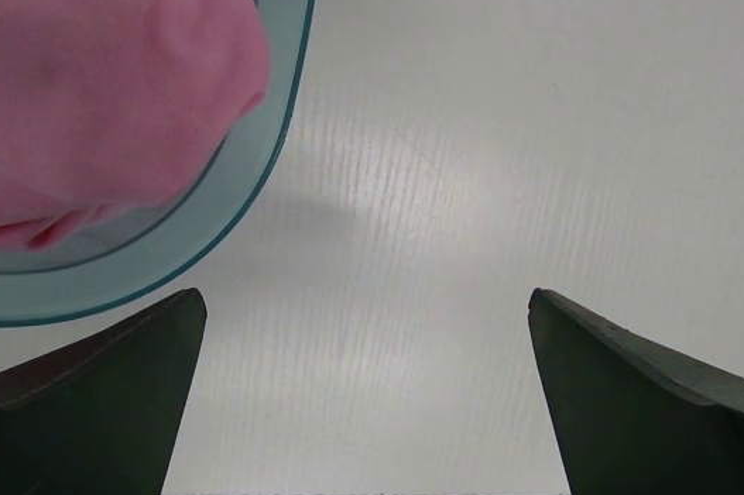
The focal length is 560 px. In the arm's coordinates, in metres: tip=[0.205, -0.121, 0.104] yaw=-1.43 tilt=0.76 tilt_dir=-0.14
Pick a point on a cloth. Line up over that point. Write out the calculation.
Cloth: pixel (92, 57)
Going straight down, the gripper lands at: (312, 244)
Offset right in the image: about -0.065 m
Offset up in the image: about 0.063 m
Image right, in the arm's axes = (cos(yaw), sin(yaw)) = (cos(-1.43), sin(-1.43)) = (0.140, -0.990)
Image up, in the arm's axes = (-sin(yaw), cos(yaw)) = (0.990, 0.140)
Move = offset right * image right + offset up * image up = -0.065 * (0.140, -0.990) + 0.063 * (0.990, 0.140) = (0.053, 0.073) m
New position = tip + move = (0.205, -0.121) + (0.053, 0.073) = (0.258, -0.048) m
Length of the move = sqrt(0.053^2 + 0.073^2) = 0.090 m
Lined up before moving (within 0.02 m)? 0.090 >= 0.02, so no
